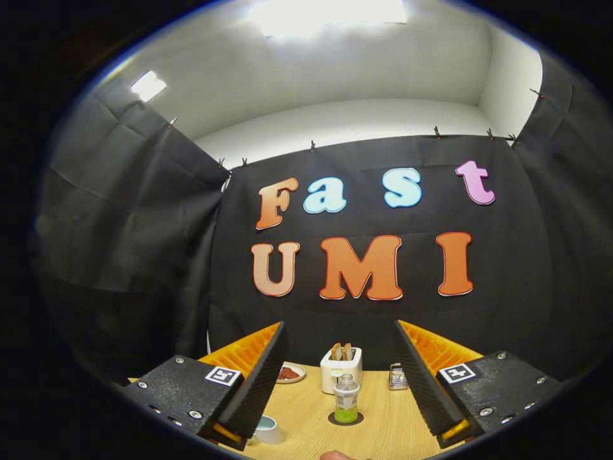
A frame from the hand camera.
1. The white toaster at column 340, row 370 from pixel column 241, row 225, distance?
about 97 centimetres
2. So how far away from us is the white toaster at column 340, row 370 in this picture?
about 46 centimetres
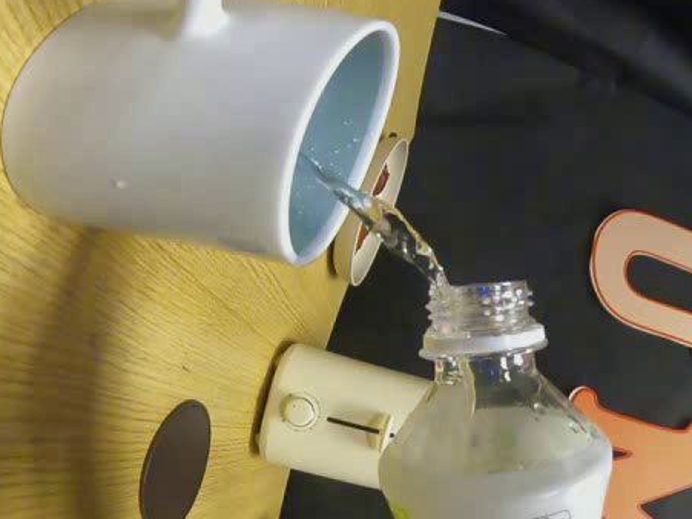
3. Pixel column 494, row 137 from the cup at column 201, row 128, distance?
about 82 centimetres
4. So how far away from us is the cup at column 201, row 128 in this picture?
about 7 centimetres
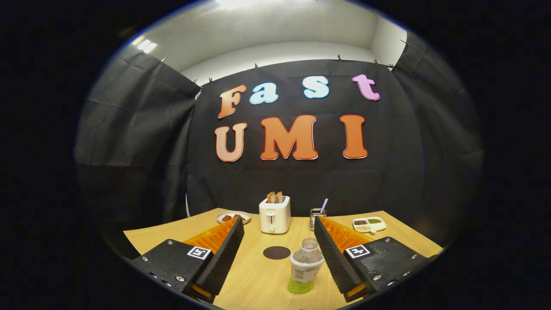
5. Pixel column 179, row 200 from the divided white dish at column 369, row 224, distance?
about 123 centimetres
6. So how far away from us is the divided white dish at column 369, row 224 in this picture?
about 46 centimetres
